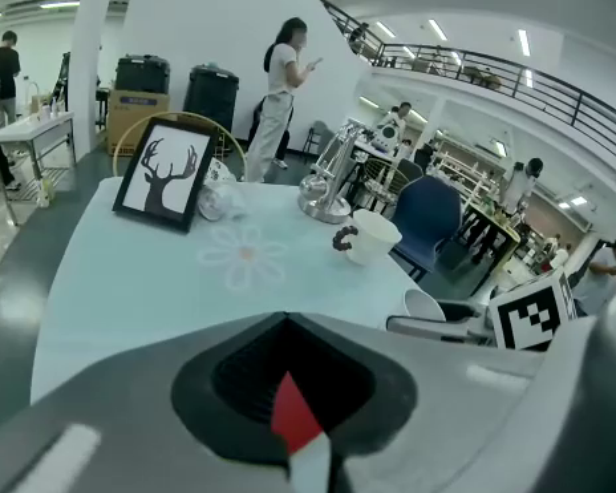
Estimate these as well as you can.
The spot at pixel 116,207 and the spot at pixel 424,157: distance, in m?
~3.614 meters
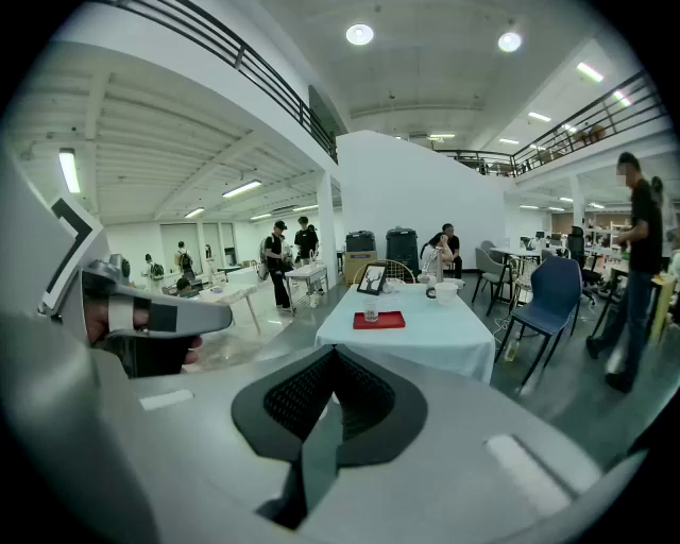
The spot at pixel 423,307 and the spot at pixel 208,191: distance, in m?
~4.765 meters
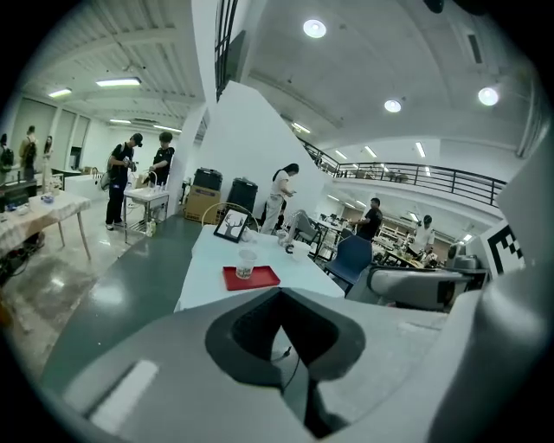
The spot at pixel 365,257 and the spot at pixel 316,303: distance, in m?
~1.627 meters
